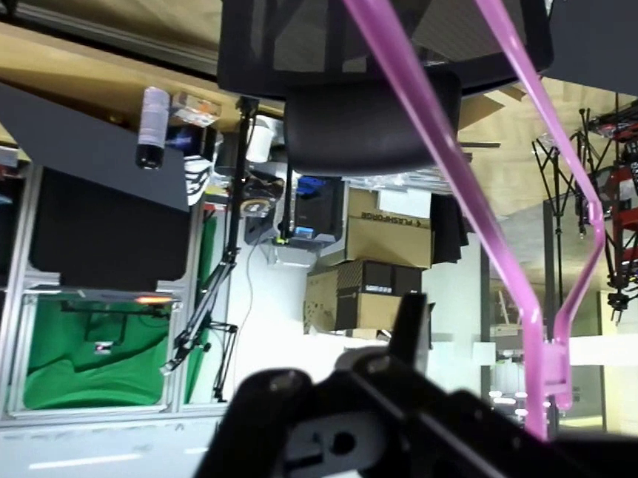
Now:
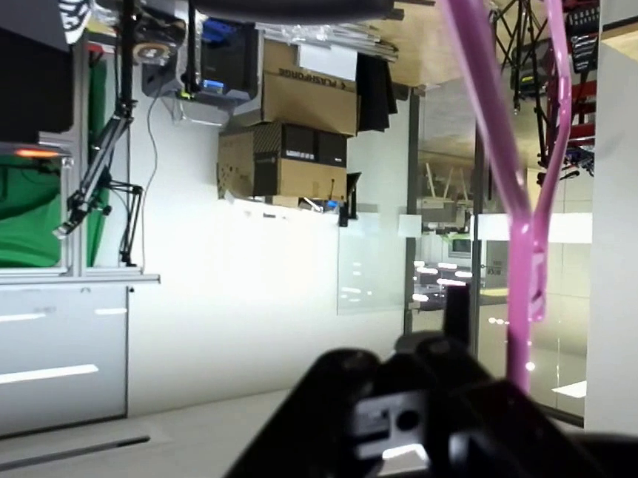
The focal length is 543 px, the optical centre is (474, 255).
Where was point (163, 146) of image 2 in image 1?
[259, 288]
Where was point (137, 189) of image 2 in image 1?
[233, 328]
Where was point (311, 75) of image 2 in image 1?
[390, 216]
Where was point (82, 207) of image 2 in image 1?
[187, 345]
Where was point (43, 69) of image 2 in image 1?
[166, 227]
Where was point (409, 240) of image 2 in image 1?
[484, 368]
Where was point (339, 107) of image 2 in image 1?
[414, 243]
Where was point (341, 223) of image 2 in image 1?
hidden
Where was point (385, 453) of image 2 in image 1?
moved
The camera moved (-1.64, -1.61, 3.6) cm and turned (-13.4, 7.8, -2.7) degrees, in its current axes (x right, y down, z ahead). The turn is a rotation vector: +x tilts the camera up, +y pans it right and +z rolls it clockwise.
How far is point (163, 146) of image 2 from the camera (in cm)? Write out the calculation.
Match in image 1: (259, 288)
Lens distortion: small
Corrected for the turn = (259, 288) rotated by (13.4, -7.8, 2.7) degrees = (165, 145)
Parallax in x = 165 - 163 = 2 px, too small to triangulate
Estimated depth ≈ 353.7 cm
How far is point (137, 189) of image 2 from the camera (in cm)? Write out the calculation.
Match in image 1: (233, 328)
Lens distortion: small
Corrected for the turn = (233, 328) rotated by (13.4, -7.8, 2.7) degrees = (138, 187)
Parallax in y = 187 - 189 = -2 px, too small to triangulate
Estimated depth ≈ 269.9 cm
